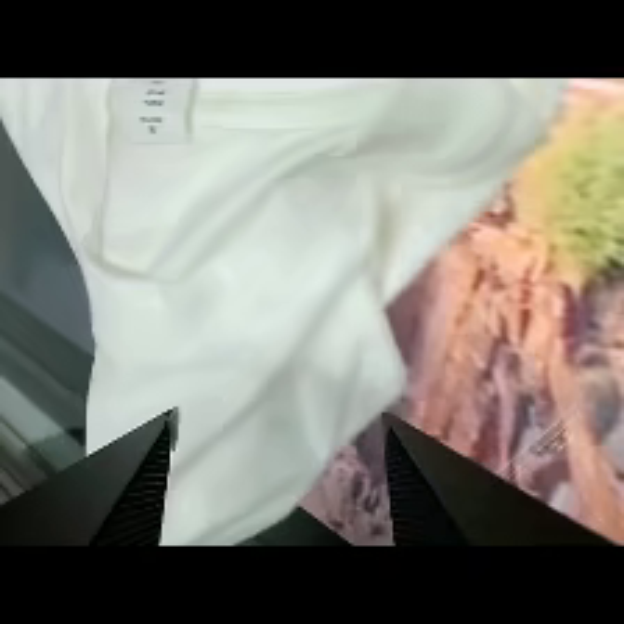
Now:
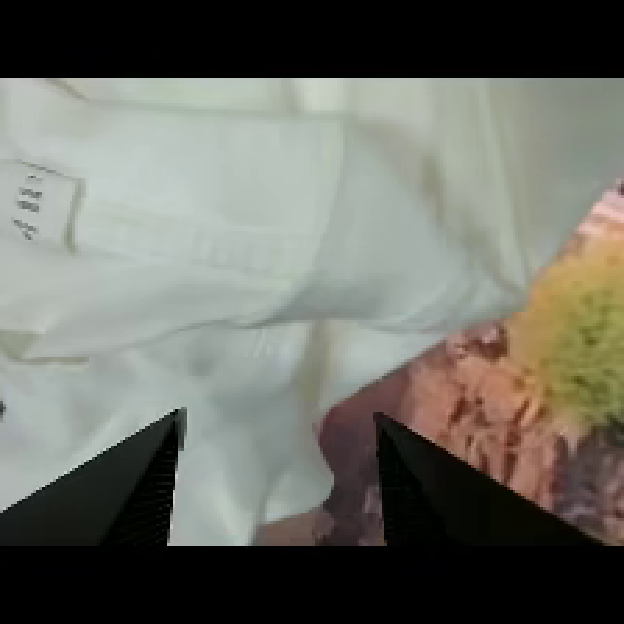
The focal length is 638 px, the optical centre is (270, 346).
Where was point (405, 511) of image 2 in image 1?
on the gripper
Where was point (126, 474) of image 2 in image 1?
on the gripper
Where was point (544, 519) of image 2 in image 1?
on the gripper
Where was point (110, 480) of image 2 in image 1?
on the gripper
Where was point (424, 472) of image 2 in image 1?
on the gripper
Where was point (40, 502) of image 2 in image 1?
on the gripper
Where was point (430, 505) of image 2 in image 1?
on the gripper
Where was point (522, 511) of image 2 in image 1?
on the gripper
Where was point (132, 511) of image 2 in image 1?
on the gripper
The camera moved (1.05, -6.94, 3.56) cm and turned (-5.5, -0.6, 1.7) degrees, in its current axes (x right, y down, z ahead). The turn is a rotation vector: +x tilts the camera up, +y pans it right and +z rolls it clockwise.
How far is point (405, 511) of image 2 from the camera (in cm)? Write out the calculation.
Match in image 1: it moves with the camera, so can't triangulate
Depth by eye: about 17.0 cm
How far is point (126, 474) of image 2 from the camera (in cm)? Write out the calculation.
Match in image 1: it moves with the camera, so can't triangulate
Depth by eye: about 15.2 cm
